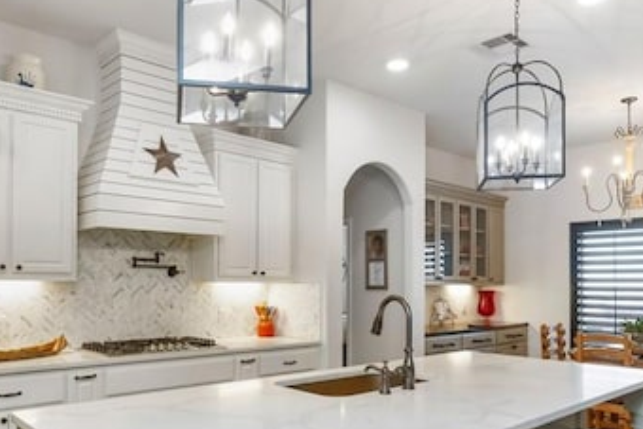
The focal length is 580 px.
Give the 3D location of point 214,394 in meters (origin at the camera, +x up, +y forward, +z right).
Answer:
(-0.71, 2.21, -0.43)

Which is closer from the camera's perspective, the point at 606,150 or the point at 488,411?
the point at 488,411

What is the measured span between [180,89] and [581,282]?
6.06 meters

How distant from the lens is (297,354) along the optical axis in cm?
435

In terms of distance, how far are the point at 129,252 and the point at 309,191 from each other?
4.95ft

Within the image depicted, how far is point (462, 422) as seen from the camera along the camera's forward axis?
1879 millimetres

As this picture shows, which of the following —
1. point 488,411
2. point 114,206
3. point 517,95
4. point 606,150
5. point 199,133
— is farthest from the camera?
point 606,150

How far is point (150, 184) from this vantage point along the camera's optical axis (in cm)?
379

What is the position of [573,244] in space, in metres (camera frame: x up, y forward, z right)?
(-0.38, 6.83, 2.82)

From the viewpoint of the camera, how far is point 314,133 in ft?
15.8

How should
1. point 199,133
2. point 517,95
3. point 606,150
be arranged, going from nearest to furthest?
point 517,95 → point 199,133 → point 606,150

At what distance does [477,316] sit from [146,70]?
5122mm

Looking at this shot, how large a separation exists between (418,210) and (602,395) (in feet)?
10.3

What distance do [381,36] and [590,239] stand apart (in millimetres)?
4052

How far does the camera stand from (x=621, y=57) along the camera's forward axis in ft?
14.4

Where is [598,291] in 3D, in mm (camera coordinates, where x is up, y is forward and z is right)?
(-885, 6623, 3029)

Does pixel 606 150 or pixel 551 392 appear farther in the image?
pixel 606 150

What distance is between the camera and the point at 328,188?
4.66 m

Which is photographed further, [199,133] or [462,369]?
[199,133]

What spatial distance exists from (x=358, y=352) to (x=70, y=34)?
3.89m

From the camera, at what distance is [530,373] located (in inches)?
113

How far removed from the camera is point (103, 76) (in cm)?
402

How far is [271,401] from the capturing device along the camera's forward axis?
2119mm
